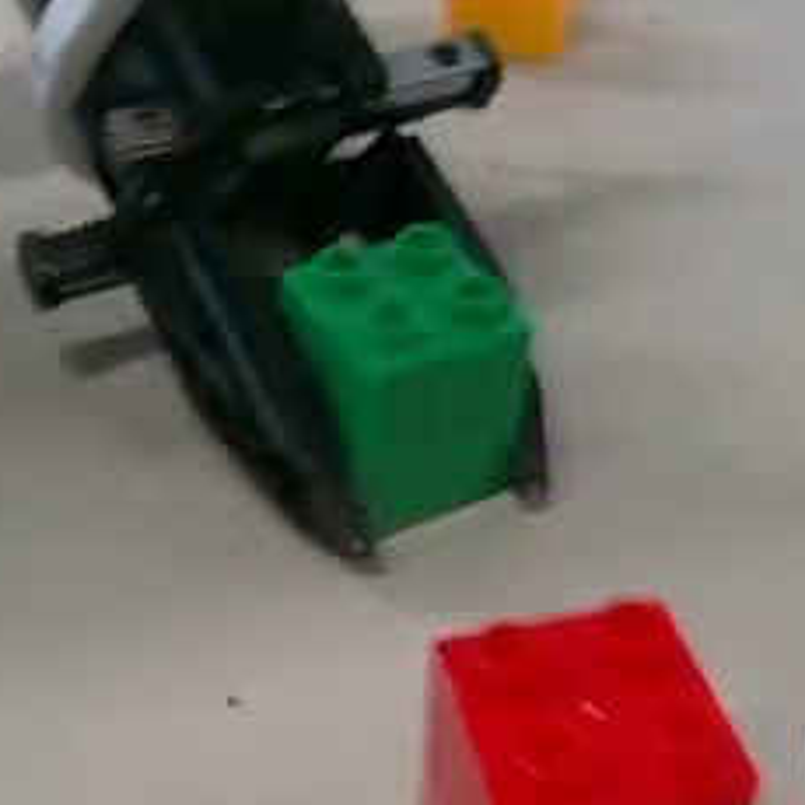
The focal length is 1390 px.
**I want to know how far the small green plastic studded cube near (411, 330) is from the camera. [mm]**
215 mm.

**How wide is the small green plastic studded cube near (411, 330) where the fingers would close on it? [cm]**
3.2 cm.

